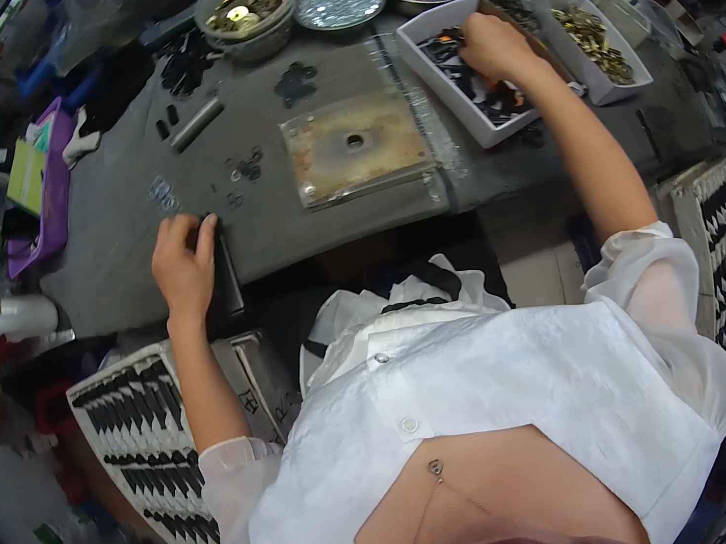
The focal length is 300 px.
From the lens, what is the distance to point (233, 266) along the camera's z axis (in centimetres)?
35.0

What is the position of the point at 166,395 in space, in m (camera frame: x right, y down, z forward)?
(-0.342, 0.216, 0.413)

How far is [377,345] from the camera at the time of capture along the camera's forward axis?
267mm

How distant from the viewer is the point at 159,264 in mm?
264

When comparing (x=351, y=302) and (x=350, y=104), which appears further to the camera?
(x=351, y=302)

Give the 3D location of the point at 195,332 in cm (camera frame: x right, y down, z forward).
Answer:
(-17.6, 6.3, 27.8)

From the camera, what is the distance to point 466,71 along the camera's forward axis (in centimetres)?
30.9

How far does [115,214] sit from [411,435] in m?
0.510

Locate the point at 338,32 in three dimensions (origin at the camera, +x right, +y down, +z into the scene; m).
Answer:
(-0.039, -0.351, 0.341)

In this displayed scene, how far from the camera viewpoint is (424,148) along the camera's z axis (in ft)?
1.054

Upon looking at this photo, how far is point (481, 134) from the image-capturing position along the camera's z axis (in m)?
0.324

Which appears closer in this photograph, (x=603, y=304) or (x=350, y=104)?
(x=603, y=304)

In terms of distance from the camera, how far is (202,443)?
278mm

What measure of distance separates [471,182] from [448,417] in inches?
9.81

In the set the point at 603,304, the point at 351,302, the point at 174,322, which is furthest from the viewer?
the point at 351,302

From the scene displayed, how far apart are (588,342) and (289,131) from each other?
37.0cm

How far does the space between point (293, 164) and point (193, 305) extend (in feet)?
0.638

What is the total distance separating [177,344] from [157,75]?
0.458 metres

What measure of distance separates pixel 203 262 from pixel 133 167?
10.27 inches

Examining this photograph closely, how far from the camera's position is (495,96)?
30.7 centimetres

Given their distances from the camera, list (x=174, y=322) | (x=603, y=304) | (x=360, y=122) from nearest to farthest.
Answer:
(x=603, y=304)
(x=174, y=322)
(x=360, y=122)

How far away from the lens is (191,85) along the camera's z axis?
1.158 feet
